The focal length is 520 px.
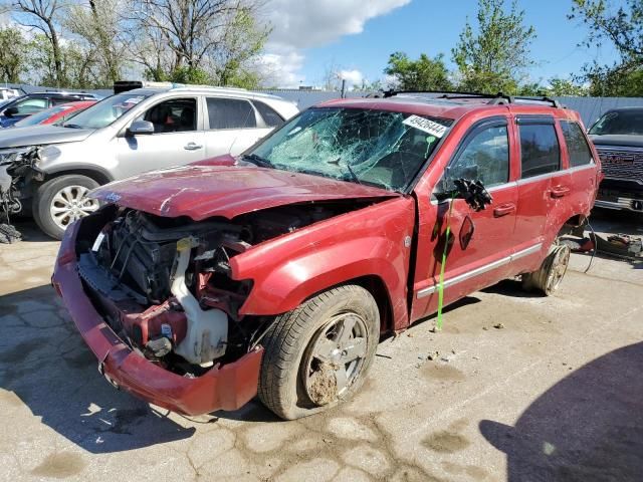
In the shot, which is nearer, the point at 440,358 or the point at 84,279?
the point at 84,279

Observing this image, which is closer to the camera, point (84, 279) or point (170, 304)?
point (170, 304)

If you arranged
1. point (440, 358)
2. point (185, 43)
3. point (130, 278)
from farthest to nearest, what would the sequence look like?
1. point (185, 43)
2. point (440, 358)
3. point (130, 278)

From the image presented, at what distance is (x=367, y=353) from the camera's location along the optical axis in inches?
124

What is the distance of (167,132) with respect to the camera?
6.88m

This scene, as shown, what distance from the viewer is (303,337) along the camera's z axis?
2641mm

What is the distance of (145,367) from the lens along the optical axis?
2461 mm

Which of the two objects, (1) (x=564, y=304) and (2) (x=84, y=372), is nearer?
(2) (x=84, y=372)

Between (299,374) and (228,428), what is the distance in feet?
1.70

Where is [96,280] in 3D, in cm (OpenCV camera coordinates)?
(-134, 24, 312)

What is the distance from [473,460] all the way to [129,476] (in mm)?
1729

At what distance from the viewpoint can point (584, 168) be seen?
16.0 ft

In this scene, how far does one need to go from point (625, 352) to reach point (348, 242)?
2674 mm

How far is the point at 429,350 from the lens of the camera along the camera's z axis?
12.7ft

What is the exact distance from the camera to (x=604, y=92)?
79.6 ft

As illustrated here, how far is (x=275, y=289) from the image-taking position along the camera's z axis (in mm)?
2467

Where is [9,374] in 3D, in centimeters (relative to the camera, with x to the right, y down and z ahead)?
(-198, 85, 332)

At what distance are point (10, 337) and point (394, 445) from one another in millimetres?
2852

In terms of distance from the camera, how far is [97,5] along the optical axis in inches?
1113

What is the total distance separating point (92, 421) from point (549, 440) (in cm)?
254

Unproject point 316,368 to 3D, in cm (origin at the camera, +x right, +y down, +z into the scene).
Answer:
(-2, 70, 288)

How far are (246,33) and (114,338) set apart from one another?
24.1m

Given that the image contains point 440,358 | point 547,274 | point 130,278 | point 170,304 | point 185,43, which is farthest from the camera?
point 185,43
